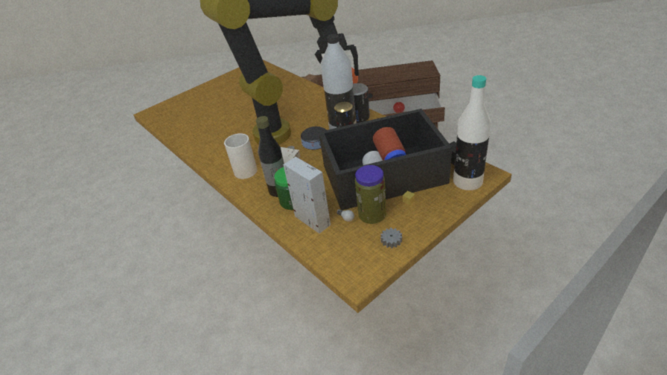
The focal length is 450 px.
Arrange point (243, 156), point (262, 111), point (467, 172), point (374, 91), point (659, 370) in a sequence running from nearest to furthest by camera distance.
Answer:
point (467, 172) → point (243, 156) → point (262, 111) → point (659, 370) → point (374, 91)

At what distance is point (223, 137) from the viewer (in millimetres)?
1503

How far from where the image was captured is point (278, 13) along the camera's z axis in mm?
1261

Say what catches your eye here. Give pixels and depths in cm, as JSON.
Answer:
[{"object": "bottle", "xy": [336, 79], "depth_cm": 129.5}, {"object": "bulb", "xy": [346, 215], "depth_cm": 112.5}, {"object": "can", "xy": [311, 138], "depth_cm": 138.2}]

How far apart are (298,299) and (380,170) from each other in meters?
1.075

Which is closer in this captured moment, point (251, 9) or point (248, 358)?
point (251, 9)

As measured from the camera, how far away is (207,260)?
86.44 inches

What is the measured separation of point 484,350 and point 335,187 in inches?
38.68

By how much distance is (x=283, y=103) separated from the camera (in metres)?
1.627

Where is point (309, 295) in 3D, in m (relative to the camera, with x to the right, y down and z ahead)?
(-0.105, 0.468, 1.976)

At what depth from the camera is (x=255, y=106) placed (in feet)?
4.510

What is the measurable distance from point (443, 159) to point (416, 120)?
0.615 ft

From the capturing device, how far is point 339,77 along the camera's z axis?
1291 millimetres

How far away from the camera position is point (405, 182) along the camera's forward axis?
3.837ft

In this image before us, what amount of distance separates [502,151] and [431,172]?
62.52 inches

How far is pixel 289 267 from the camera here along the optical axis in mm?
2105

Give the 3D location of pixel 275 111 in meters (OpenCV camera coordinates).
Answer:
(-0.179, -0.234, 1.392)

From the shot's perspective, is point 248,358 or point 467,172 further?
point 248,358
